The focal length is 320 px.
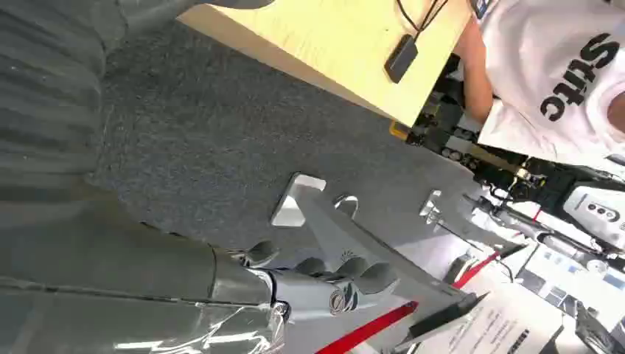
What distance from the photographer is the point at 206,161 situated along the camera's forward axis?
4.449 feet

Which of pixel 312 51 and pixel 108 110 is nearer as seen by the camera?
pixel 312 51

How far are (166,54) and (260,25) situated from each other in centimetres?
82.4

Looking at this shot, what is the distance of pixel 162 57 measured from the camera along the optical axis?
1030mm

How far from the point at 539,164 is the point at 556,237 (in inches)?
18.03

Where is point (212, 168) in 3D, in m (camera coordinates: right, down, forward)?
(-0.439, -0.047, 1.395)

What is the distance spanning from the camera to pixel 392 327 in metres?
1.300

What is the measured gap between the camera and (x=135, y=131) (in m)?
1.083

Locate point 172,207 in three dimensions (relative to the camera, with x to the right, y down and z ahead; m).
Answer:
(-0.595, 0.120, 1.343)

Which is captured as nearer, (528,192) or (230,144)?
(230,144)

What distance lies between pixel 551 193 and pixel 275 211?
1670 mm

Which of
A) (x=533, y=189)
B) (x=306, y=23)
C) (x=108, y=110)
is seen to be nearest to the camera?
(x=306, y=23)

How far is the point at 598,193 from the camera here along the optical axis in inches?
68.59

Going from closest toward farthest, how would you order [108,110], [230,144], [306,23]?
1. [306,23]
2. [108,110]
3. [230,144]

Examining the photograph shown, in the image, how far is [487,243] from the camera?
11.452 ft

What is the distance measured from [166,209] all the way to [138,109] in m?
0.450

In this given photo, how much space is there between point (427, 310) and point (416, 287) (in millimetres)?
94

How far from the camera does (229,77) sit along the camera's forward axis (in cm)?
124.1

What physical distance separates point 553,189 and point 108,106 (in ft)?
7.558

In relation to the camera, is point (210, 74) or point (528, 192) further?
point (528, 192)

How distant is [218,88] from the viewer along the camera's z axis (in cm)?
122.7

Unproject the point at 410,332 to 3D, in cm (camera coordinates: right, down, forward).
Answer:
(39.8, 62.2, 129.0)

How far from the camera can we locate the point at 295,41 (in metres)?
0.407
